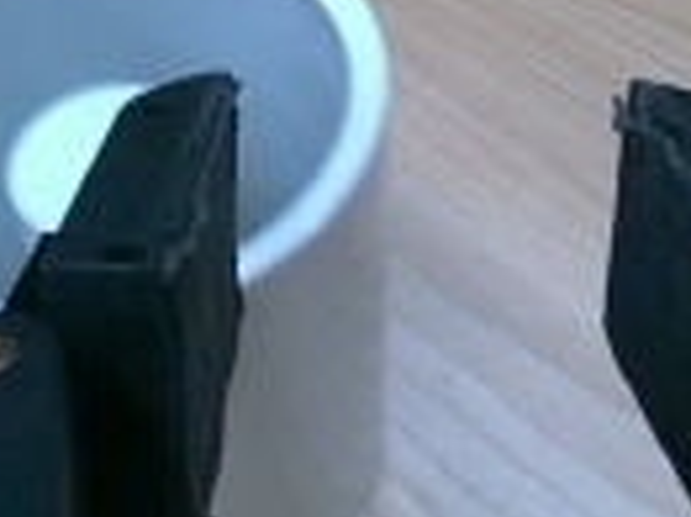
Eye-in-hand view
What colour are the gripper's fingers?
Black
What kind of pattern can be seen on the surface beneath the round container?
It has a wood-grain pattern of fine streaks.
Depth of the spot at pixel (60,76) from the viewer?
20 cm
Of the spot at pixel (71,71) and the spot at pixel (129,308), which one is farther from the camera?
The spot at pixel (71,71)
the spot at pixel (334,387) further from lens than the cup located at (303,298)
Yep
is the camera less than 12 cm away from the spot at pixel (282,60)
Nope
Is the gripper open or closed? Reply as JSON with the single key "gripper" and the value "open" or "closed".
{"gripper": "open"}
